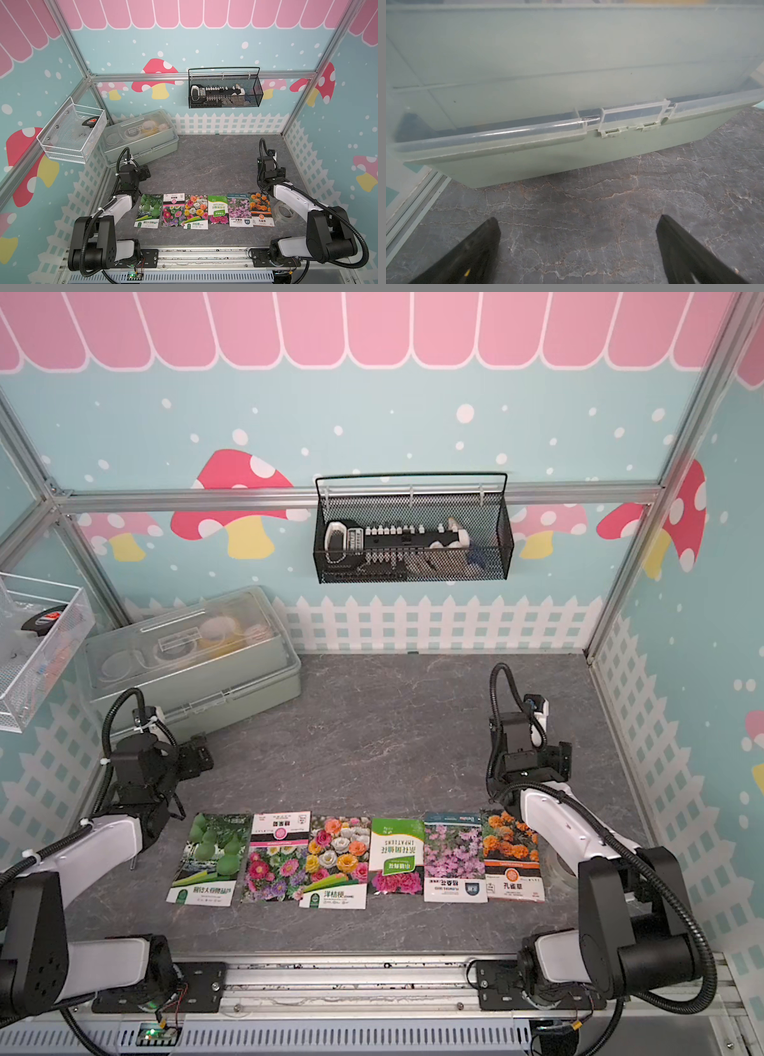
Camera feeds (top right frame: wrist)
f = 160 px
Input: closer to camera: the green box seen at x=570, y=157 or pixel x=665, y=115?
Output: Pixel x=665, y=115.
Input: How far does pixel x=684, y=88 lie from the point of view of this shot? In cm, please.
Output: 18.2 cm.
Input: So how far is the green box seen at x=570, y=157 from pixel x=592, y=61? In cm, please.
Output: 10.8 cm.
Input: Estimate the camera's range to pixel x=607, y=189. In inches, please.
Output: 9.2 in.
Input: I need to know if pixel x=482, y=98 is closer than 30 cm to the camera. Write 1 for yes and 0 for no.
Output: 1
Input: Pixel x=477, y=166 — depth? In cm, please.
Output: 16.7 cm.
